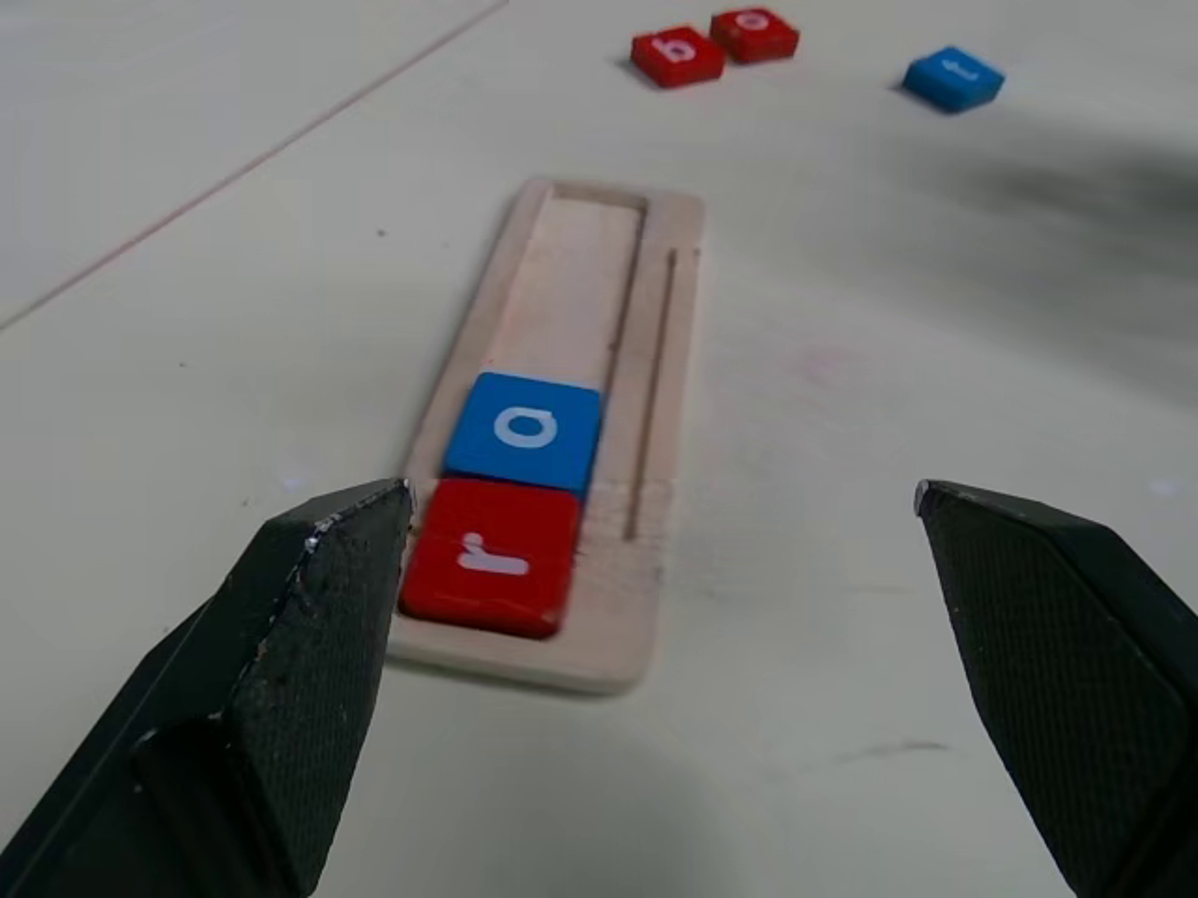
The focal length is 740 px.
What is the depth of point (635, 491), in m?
0.17
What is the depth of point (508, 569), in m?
0.15
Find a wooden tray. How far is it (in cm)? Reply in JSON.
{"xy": [584, 300], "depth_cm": 21.2}
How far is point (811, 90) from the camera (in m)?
0.31
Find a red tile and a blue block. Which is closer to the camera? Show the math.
Red tile: at (493, 560), depth ≈ 14.7 cm
Blue block: at (526, 431), depth ≈ 16.9 cm
Depths: 14.7 < 16.9
Closer: red tile
